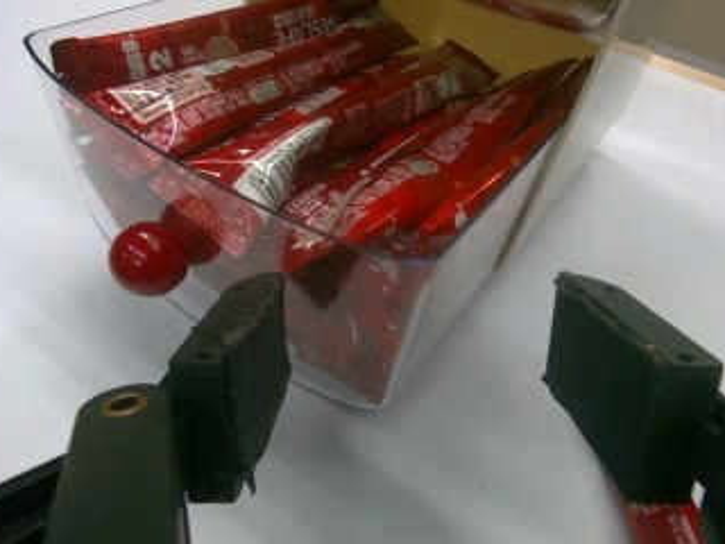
Input: Depth reading at point [32, 420]?
1. 11.9 inches
2. 2.6 inches
3. 5.6 inches
Output: 3
Input: Depth reading at point [572, 434]?
1. 13.5 inches
2. 6.2 inches
Output: 2
Input: Depth reading at point [617, 395]?
1. 5.9 inches
2. 2.9 inches
Output: 2
Input: Depth reading at point [644, 143]?
1. 11.4 inches
2. 38.2 inches
3. 20.8 inches
Output: 1
Input: Depth reading at point [689, 98]?
1. 27.6 inches
2. 13.4 inches
Output: 2
Input: Depth reading at point [275, 508]?
1. 5.3 inches
2. 2.6 inches
3. 3.7 inches
Output: 1
Input: From where this photo was taken, how far away is point [535, 488]?
1. 2.0 inches
2. 5.7 inches
3. 1.1 inches
4. 3.3 inches
Output: 2
